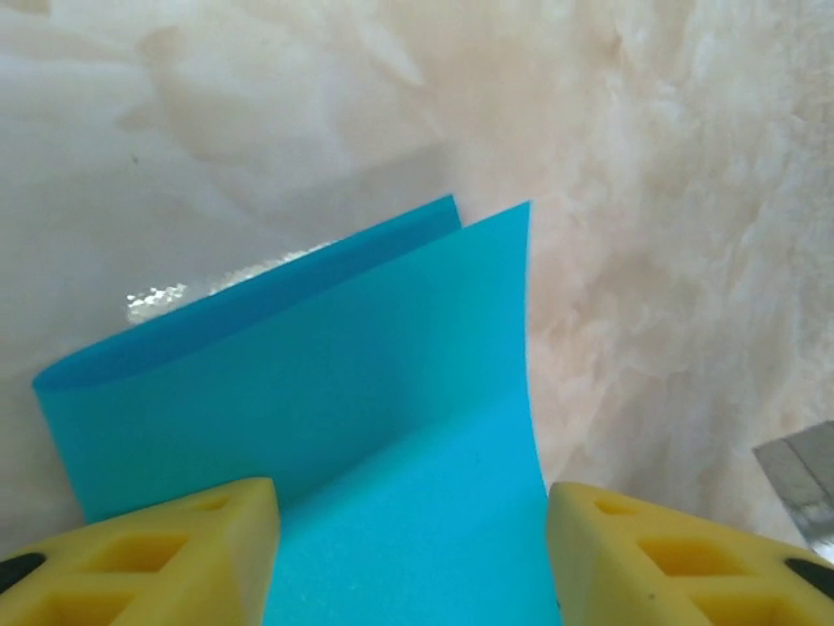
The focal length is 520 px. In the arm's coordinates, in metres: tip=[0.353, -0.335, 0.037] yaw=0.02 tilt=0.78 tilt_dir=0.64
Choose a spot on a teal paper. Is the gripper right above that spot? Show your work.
Teal paper: pixel (355, 374)
Going straight down, the gripper lands at: (344, 471)
Error right in the image ≈ 0.003 m
Error up in the image ≈ 0.021 m
Image right, in the arm's axes = (cos(yaw), sin(yaw)) = (cos(0.02), sin(0.02)) = (1.000, 0.020)
Image up, in the arm's axes = (-sin(yaw), cos(yaw)) = (-0.020, 1.000)
Move = error right · image right + error up · image up = 0.003 · (1.000, 0.020) + 0.021 · (-0.020, 1.000) = (0.003, 0.021) m
Goal = tip + move = (0.353, -0.335) + (0.003, 0.021) = (0.356, -0.314) m
Length of the move = √(0.003² + 0.021²) = 0.021 m
Lined up (within 0.02 m)? 0.021 ≥ 0.02, so no
